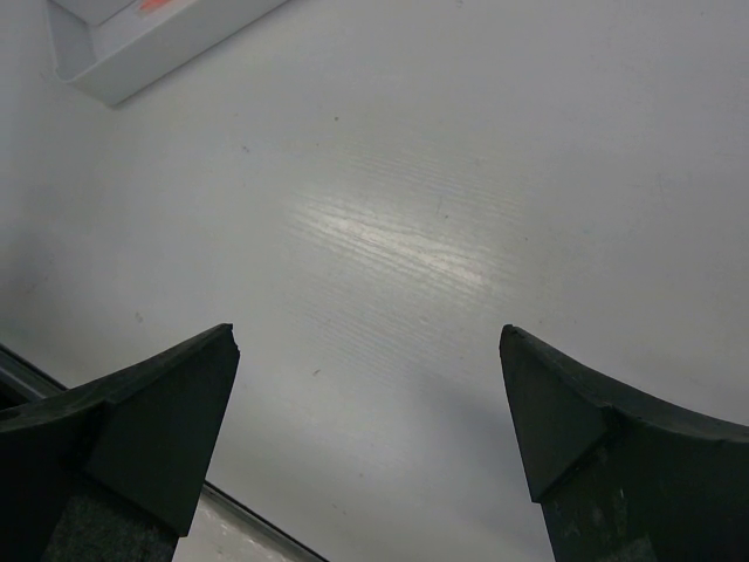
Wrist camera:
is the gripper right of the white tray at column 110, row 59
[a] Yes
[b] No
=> a
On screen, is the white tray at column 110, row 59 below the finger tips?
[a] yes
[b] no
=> b
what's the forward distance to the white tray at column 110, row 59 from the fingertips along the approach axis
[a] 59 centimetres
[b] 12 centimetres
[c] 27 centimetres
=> c
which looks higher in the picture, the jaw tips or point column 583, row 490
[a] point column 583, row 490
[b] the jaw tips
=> b
